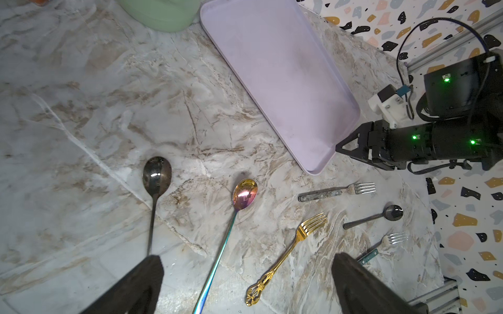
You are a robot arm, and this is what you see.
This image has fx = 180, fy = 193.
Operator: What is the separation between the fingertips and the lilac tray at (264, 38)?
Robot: 41.7 centimeters
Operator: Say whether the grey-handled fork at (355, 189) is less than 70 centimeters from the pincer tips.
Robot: yes
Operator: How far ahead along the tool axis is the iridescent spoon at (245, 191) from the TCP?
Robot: 17.3 centimeters
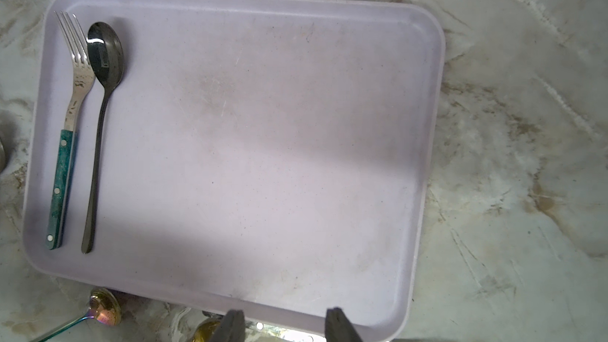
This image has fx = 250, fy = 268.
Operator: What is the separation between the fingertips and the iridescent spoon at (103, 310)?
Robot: 23.9 centimeters
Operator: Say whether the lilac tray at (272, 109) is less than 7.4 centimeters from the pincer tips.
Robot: no
